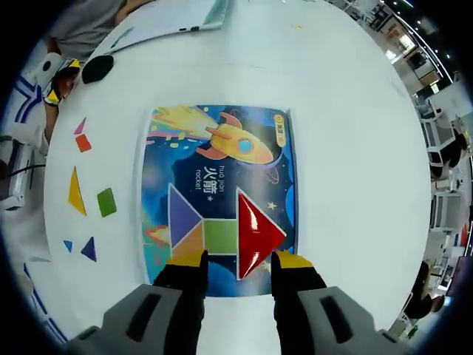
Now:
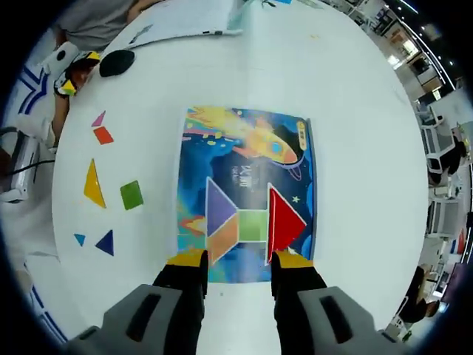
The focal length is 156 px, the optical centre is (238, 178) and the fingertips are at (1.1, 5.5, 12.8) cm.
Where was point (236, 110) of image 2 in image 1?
[202, 107]
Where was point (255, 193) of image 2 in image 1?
[221, 200]
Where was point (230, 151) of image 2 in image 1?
[194, 153]
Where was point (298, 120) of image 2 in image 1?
[275, 113]
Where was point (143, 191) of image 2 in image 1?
[116, 199]
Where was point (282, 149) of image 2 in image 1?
[253, 148]
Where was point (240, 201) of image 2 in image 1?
[204, 209]
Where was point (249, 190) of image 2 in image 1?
[214, 196]
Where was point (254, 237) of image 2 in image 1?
[222, 249]
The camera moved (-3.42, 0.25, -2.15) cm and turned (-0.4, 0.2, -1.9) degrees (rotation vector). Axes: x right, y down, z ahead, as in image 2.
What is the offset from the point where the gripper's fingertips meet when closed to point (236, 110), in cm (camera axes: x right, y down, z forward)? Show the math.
Same point in image 1: (202, 107)
Lens distortion: too large to triangulate
Estimated depth ≈ 17.4 cm
Right of the camera ≈ -0.2 cm
Down from the camera ≈ -8.2 cm
Offset = (right, down, depth) − fingertips = (-0.2, -8.2, 17.4) − (1.1, 5.5, 12.8) = (-1.3, -13.7, 4.6) cm
If I closed now, would that point be between the fingertips? no
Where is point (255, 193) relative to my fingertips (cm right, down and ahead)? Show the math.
Same point in image 1: (221, 200)
Lens distortion: small
Without the rotation = (221, 200) rotated by (0.4, -0.2, 1.9) degrees = (220, 198)
Parallax in x = 220 − 255 = -35 px
Pixels from centre = 220 − 238 = -18 px
Depth = (focal length × move right − pixels from centre × move ahead) / parallax = (156 × (-3.42) − (-18) × (-2.15)) / (-35) = (-533.52 − 38.7) / (-35) = -572.22 / (-35) = 16.3 cm
Right of the camera = (x − centre x) × depth / focal length = (255 − 238) × 16.3 / 156 = 1.8 cm
Down from the camera = (y − centre y) × depth / focal length = (193 − 178) × 16.3 / 156 = 1.6 cm
Offset = (right, down, depth) − fingertips = (1.8, 1.6, 16.3) − (1.1, 5.5, 12.8) = (0.7, -3.9, 3.5) cm
If I closed now, would that point be between the fingertips? no
